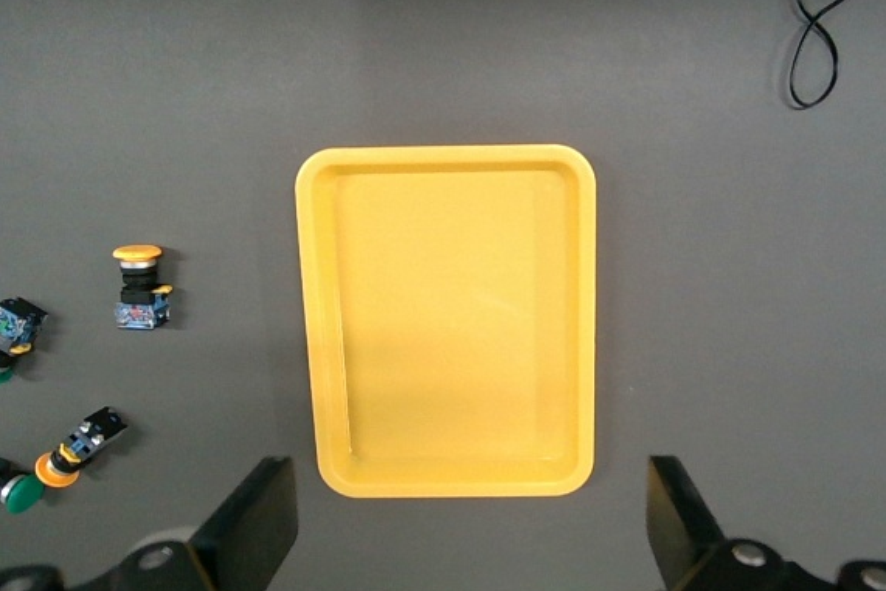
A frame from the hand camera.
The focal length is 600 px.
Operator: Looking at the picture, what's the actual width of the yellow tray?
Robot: It measures about 264 millimeters.
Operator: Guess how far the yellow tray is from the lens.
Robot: Its depth is about 566 millimeters.
